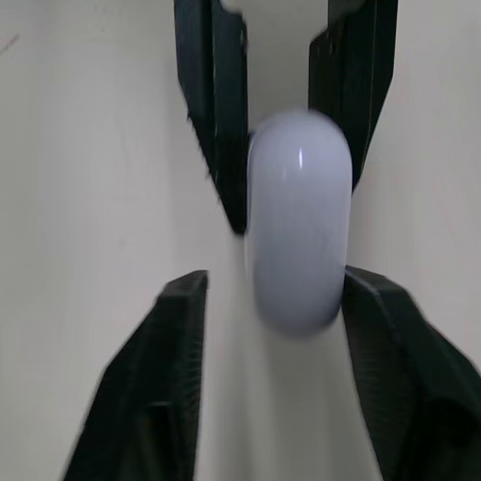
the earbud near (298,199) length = 4.9 centimetres.
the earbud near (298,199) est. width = 2.2 centimetres.
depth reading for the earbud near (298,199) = 7.9 centimetres.
